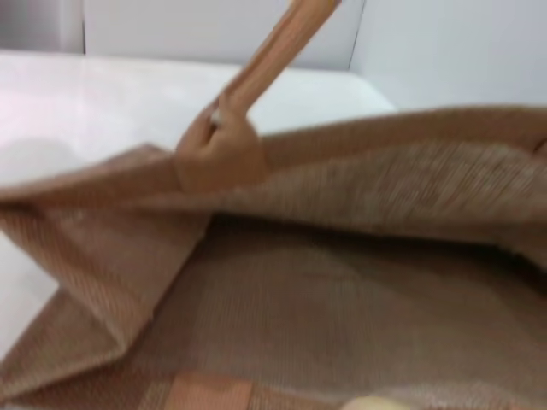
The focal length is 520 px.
(1) How far is the spot at pixel (501,32) from me, looking through this camera in cm? A rough figure will do. Return JSON.
Solution: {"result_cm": 52}
(2) How far is the spot at pixel (385,14) from me, looking through this camera in cm? A rough figure will do. Return JSON.
Solution: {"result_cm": 72}
(3) How far is the spot at pixel (229,50) from me, looking through this camera in cm? A rough figure will do. Return JSON.
Solution: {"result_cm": 75}
(4) How far is the spot at pixel (392,52) from me, looking through this camera in cm? A rough figure will do. Return JSON.
Solution: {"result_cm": 71}
(5) How far is the spot at pixel (102,34) from me, looking through this camera in cm? A rough figure will do. Return JSON.
Solution: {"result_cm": 69}
(6) How far is the spot at pixel (462,96) from me, looking through this camera in cm? A rough figure will do. Return JSON.
Solution: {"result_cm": 58}
(7) Check whether the distance from the camera to the spot at pixel (97,49) exceeds 29 centimetres. Return JSON.
Solution: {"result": true}
(8) Distance, the spot at pixel (385,14) to the spot at pixel (501,32) in cm? A rough figure will do. Return JSON.
Solution: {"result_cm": 24}
